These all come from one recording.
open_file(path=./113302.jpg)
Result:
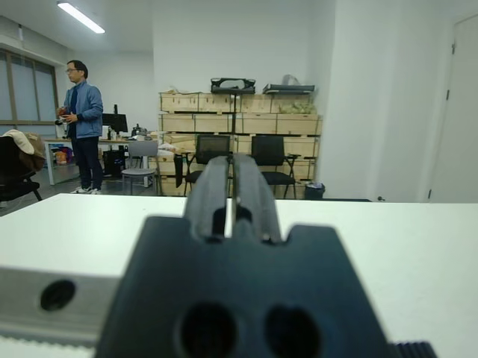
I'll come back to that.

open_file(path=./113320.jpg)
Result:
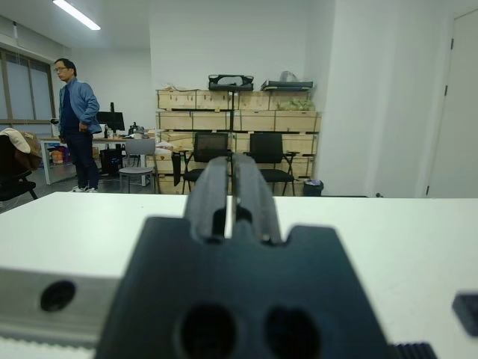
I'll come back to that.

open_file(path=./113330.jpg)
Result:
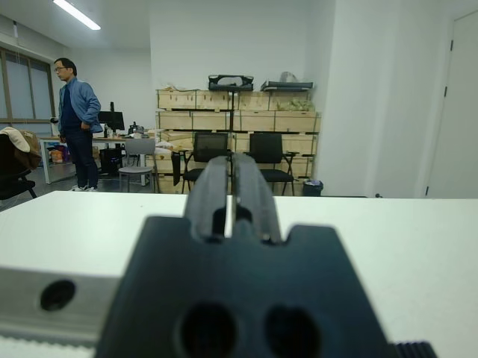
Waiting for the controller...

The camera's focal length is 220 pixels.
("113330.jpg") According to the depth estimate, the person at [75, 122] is 7.7 feet from the camera.
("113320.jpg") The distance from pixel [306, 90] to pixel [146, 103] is 9.4 feet.
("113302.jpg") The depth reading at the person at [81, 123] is 7.6 feet.
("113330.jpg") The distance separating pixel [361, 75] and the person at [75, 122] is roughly 10.1 feet.
